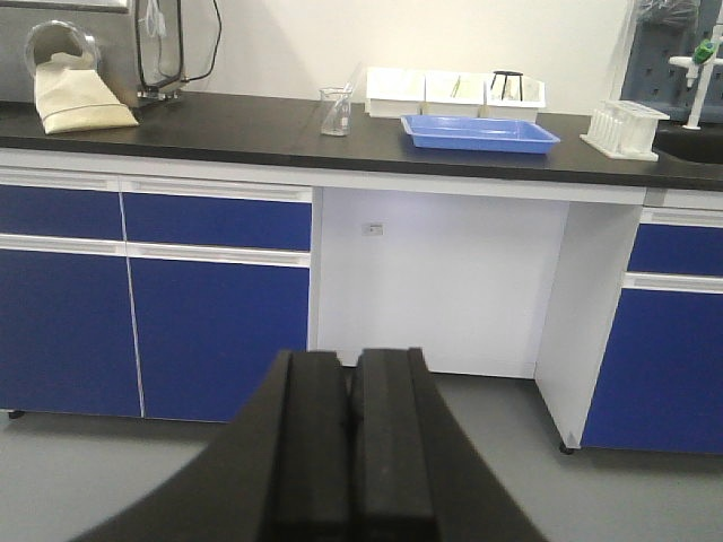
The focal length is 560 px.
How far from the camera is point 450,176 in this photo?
1.088 metres

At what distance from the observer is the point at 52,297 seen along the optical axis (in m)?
1.230

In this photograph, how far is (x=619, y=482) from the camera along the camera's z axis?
52.48 inches

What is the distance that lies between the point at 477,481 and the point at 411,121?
1359 millimetres

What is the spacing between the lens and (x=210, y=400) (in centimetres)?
131.2

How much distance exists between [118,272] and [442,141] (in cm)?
74.3

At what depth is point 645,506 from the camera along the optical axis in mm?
1269

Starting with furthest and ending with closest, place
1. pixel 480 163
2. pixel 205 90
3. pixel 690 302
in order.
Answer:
pixel 205 90 → pixel 690 302 → pixel 480 163

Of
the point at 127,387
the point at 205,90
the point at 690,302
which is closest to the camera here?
the point at 690,302

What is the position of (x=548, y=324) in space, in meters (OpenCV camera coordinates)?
(0.580, 0.213, 1.576)

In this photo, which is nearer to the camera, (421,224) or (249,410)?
(249,410)

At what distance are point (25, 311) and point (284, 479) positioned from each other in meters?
1.358

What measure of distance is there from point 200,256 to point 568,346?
3.069ft

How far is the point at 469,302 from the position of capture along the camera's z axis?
5.230 ft

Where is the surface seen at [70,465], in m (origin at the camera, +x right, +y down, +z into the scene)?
(-0.625, 0.499, 1.301)

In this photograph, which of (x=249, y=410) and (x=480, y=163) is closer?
(x=249, y=410)

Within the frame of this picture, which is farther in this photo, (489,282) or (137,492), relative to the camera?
(489,282)

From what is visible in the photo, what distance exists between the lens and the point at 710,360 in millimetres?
1223

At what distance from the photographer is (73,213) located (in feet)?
3.800

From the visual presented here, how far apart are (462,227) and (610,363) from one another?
1.611ft

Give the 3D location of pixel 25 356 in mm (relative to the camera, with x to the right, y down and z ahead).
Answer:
(-721, 244, 1286)

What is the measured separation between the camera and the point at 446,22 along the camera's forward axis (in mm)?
1651

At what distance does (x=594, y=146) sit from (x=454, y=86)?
418 millimetres
